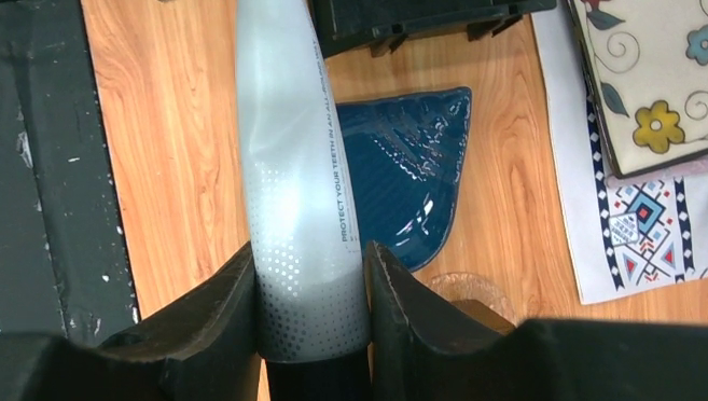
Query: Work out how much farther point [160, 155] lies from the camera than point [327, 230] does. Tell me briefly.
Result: Something like 27.3 cm.
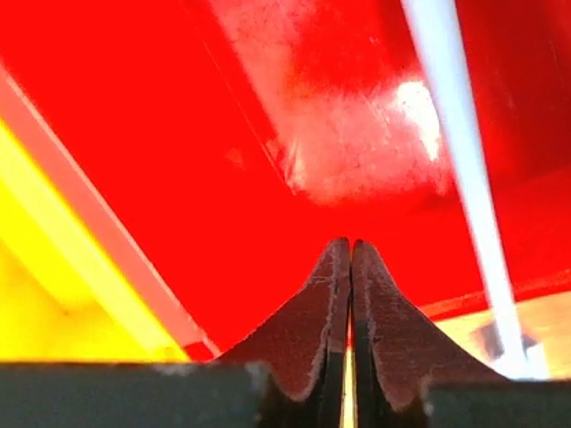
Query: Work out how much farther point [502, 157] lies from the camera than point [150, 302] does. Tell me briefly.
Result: Something like 4.4 cm.
